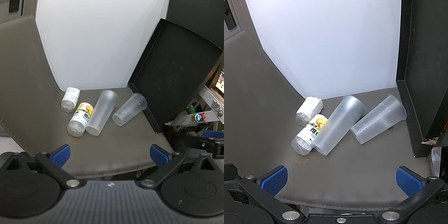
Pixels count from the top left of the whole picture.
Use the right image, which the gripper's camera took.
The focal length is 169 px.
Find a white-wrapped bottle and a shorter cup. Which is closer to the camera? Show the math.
White-wrapped bottle: pixel (309, 110), depth ≈ 53.0 cm
Shorter cup: pixel (378, 118), depth ≈ 40.6 cm
Depths: 40.6 < 53.0
Closer: shorter cup
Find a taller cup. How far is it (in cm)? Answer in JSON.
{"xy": [340, 123], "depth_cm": 44.6}
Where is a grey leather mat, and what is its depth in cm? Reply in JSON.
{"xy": [359, 181], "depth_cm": 38.6}
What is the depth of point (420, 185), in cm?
9.4
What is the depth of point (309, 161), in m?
0.465
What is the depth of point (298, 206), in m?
0.379
